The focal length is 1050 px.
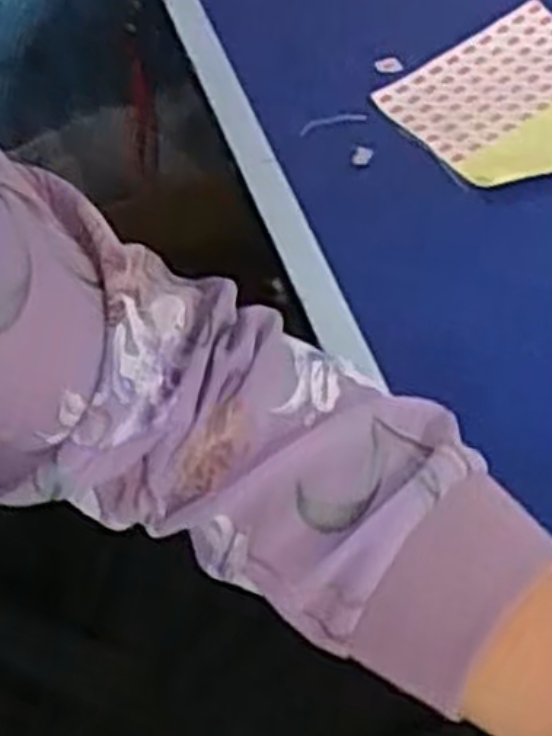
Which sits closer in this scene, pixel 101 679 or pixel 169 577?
pixel 101 679

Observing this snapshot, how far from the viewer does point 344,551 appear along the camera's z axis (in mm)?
341

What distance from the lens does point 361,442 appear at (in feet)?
1.141

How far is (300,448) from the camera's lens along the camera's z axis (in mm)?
348

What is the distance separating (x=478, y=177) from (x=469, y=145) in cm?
2.4

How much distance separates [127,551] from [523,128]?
1.045 feet

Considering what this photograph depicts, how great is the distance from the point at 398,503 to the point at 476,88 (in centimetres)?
31.3

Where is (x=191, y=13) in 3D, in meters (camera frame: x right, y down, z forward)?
(-0.048, -0.202, 0.598)

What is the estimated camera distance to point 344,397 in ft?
1.179

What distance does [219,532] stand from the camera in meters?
0.369

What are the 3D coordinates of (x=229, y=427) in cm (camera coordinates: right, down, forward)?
(-1.6, 2.0, 35.5)

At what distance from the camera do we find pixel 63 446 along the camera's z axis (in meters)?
0.331

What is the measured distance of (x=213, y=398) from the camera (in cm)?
35.5

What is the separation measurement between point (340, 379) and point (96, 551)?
286mm

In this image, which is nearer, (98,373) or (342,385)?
(98,373)

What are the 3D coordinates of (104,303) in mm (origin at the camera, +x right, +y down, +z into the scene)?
(-53, -20, 323)

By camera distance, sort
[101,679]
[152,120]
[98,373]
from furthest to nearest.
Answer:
[152,120]
[101,679]
[98,373]

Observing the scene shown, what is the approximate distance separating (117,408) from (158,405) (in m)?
0.022

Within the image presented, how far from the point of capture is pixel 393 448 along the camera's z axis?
1.154 feet

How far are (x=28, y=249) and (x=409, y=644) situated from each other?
0.597ft

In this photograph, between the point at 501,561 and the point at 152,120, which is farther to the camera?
the point at 152,120

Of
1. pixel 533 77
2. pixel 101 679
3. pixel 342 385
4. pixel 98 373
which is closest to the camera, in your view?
pixel 98 373

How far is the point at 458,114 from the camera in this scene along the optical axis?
0.562 metres
